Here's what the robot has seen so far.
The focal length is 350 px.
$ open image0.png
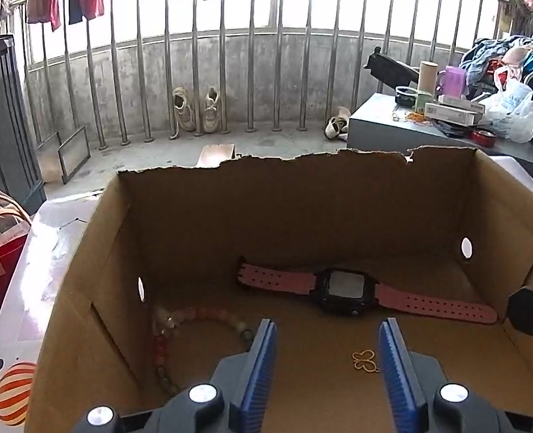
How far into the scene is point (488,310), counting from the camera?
9.6 inches

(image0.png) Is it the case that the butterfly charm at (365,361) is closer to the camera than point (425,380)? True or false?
false

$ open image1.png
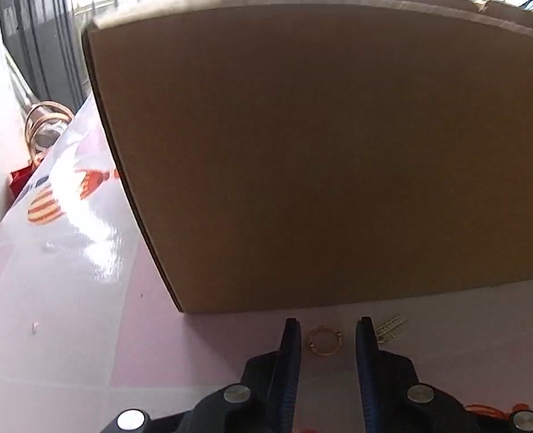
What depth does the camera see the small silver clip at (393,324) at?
5.0 inches

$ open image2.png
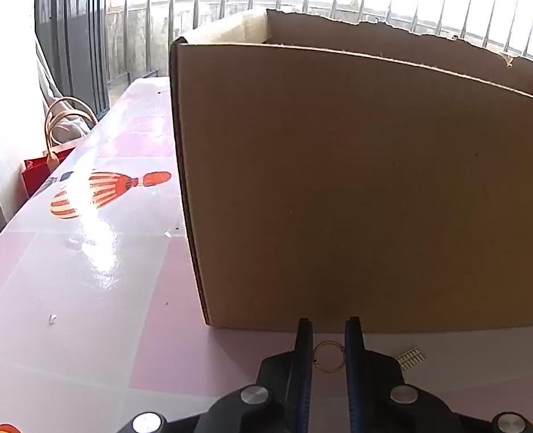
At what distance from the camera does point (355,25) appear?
9.7 inches

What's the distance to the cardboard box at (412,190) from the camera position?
3.6 inches

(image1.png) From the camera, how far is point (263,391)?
3.2 inches

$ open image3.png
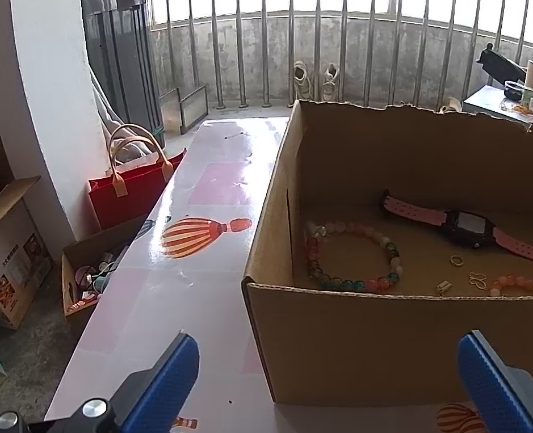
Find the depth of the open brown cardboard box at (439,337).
5.0 inches

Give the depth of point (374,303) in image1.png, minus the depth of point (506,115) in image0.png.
-26.5 inches

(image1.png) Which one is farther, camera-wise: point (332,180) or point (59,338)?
point (59,338)

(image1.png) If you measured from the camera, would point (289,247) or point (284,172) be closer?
point (284,172)

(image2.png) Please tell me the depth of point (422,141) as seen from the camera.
3.2 inches

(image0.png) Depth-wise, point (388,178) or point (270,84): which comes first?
point (388,178)

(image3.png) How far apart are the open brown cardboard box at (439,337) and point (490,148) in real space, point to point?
9.4 inches

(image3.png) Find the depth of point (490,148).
11.0 inches

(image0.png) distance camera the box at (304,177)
10.0 inches

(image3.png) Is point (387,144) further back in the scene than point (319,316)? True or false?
true

